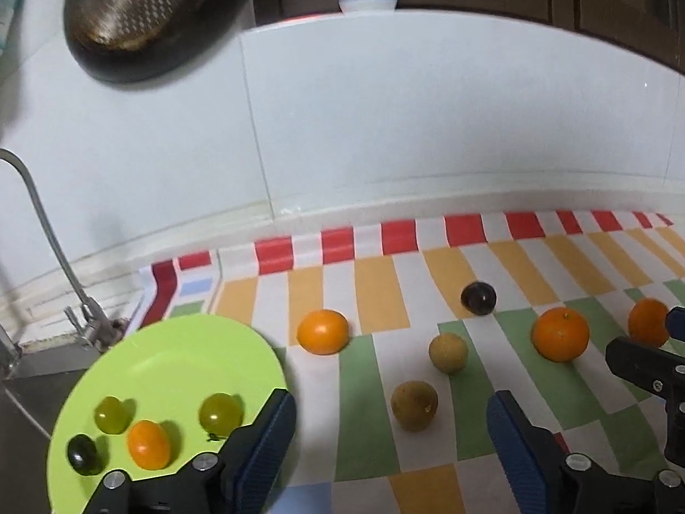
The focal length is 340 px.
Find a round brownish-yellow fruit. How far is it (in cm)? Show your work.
Position in the image: (415, 399)
Edge pixels: (414, 380), (414, 431)
Apparent size = 431 − 380 = 51 px
True size ≈ 3.0 cm
Distance from the camera = focal length × true size ÷ apparent size = 340 × 3.0 ÷ 51 = 20.0 cm
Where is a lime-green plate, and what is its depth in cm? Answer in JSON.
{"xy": [168, 366], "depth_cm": 23.5}
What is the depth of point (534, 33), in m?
0.254
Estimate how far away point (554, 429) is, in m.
0.184
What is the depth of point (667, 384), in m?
0.095
